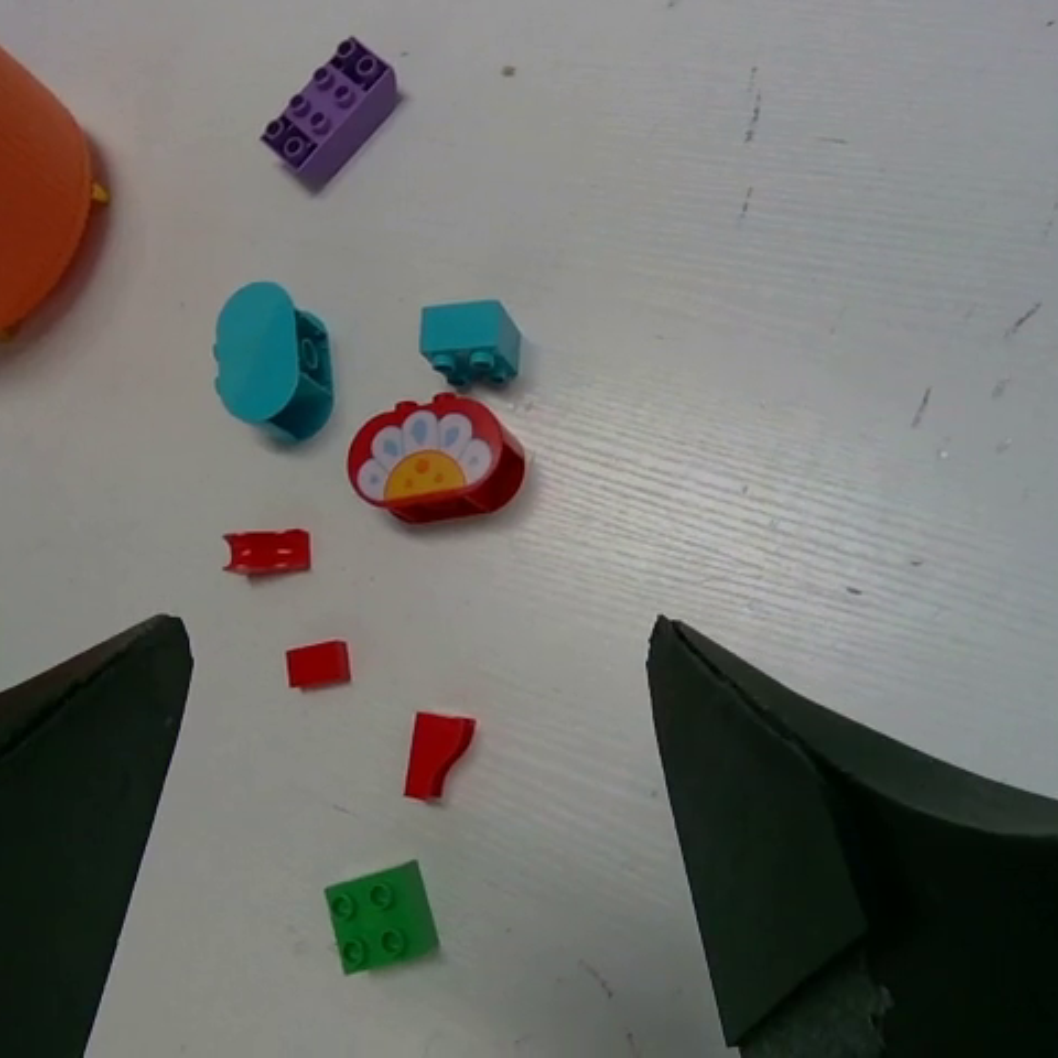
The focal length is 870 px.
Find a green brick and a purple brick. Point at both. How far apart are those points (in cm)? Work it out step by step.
Green brick: at (382, 920), depth ≈ 31.3 cm
Purple brick: at (344, 104), depth ≈ 38.4 cm
Difference across the image ≈ 33.4 cm
Depth difference = 38.4 − 31.3 = 7.1 cm
Total distance = √(difference across the image² + depth difference²) = √(33.4² + 7.1²) = 34.1 cm
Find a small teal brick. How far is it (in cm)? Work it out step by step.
Position in the image: (470, 340)
Edges: (421, 346), (518, 341)
Apparent span = √((518 − 421)² + (346 − 341)²) = 97 px
Physical span ≈ 3.9 cm
Distance from the camera = focal length × physical span / apparent span = 870 × 3.9 / 97 = 35.0 cm
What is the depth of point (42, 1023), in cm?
9.8
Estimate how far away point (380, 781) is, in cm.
34.2
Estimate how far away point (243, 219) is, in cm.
41.9
